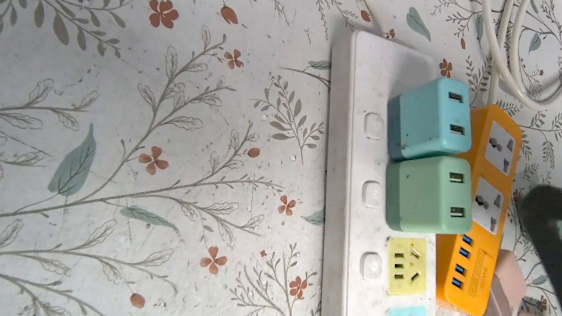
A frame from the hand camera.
depth of the orange power strip
A rough figure will do.
=> 265 millimeters.
Can you estimate how wide the pastel teal cube plug at (429,187) actually is? A rough figure will do.
=> 49 millimeters.
Quick one: depth of the pastel teal cube plug at (429,187)? A rough figure will do.
=> 195 millimeters.
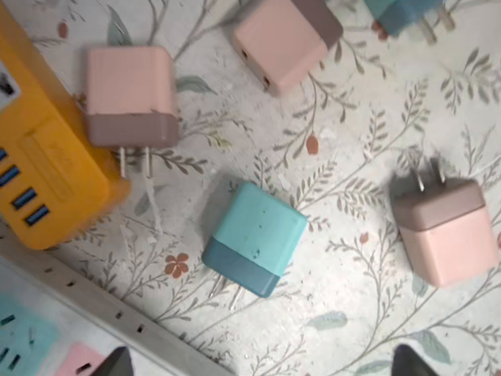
depth of the pastel teal cube plug at (248,252)
A rough figure will do.
=> 170 millimeters.
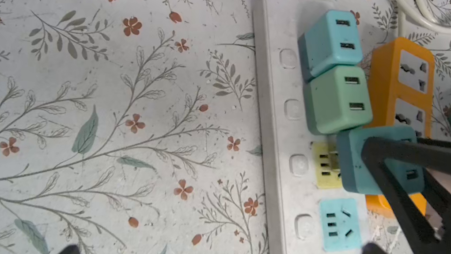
depth of the white power strip
A rough figure will do.
=> 268 millimeters.
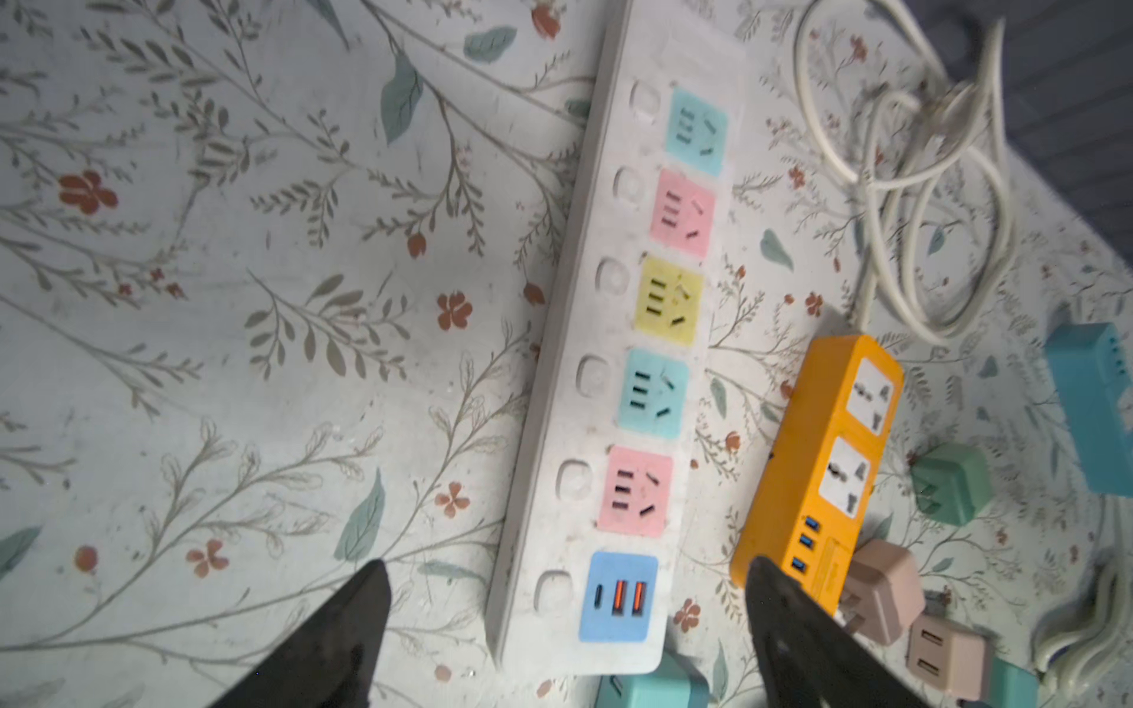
depth of the white plastic power strip
A rough figure will do.
=> 167 millimeters.
